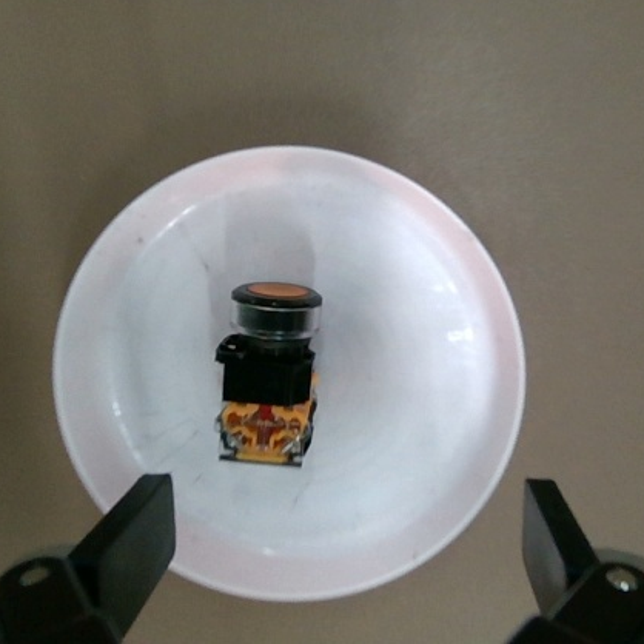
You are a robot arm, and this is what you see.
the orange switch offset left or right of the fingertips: 0.03 m to the left
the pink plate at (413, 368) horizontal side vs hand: Right
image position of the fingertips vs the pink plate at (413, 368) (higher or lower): Lower
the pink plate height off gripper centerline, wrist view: 0.01 m up
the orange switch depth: 0.22 m
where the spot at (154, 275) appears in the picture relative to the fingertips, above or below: Above
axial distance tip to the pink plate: 0.09 m
